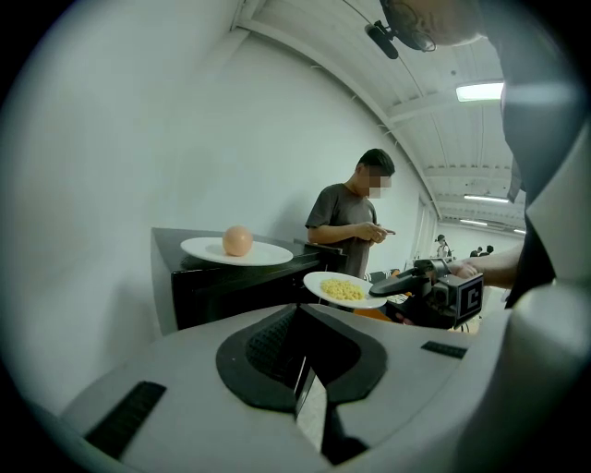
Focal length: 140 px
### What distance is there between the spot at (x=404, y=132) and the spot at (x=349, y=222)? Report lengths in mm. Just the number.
2164

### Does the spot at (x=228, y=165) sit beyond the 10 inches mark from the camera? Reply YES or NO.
YES

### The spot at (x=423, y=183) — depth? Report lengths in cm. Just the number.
251.4

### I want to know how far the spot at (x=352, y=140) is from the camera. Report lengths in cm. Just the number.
119.9

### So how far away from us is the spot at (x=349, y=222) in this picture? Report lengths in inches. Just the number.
30.8

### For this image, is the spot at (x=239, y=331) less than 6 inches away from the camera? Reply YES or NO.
YES

